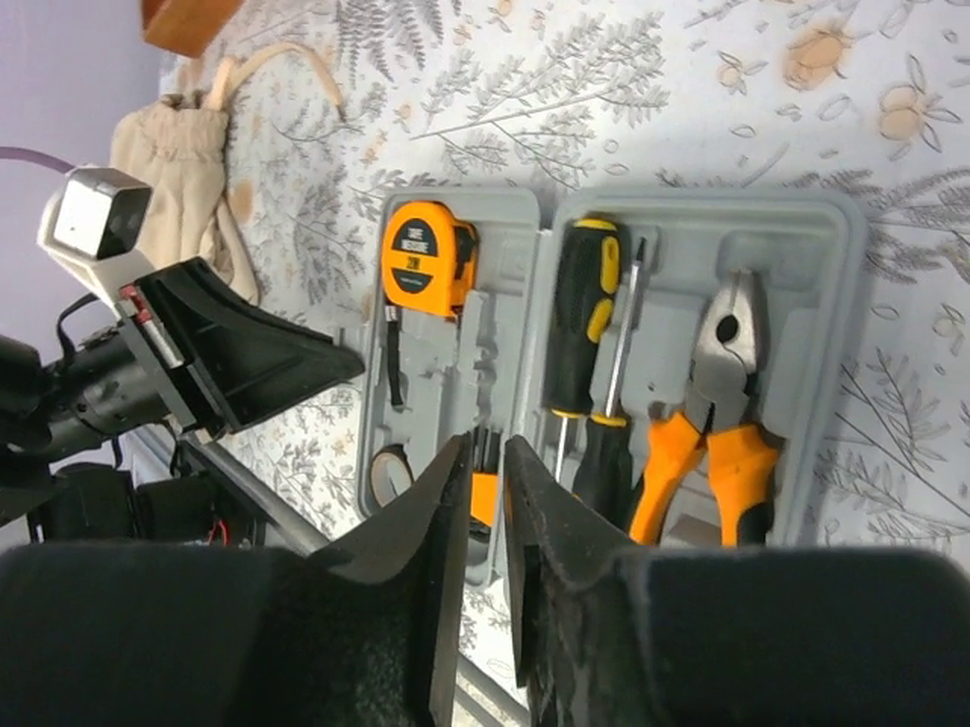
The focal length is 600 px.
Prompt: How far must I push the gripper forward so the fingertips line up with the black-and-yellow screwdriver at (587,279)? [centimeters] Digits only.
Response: 10.3

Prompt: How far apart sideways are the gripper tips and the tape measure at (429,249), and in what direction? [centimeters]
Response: 3.2 to the left

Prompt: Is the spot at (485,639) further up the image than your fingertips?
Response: no

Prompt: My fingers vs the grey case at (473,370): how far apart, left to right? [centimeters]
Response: 0.8 to the left

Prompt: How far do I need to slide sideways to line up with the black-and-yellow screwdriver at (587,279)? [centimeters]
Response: 4.0 to the right

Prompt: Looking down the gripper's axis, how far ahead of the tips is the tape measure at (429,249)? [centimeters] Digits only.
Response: 16.7

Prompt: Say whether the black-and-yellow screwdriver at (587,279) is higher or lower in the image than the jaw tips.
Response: higher

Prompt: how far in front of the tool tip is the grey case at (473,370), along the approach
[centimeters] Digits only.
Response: 11.3

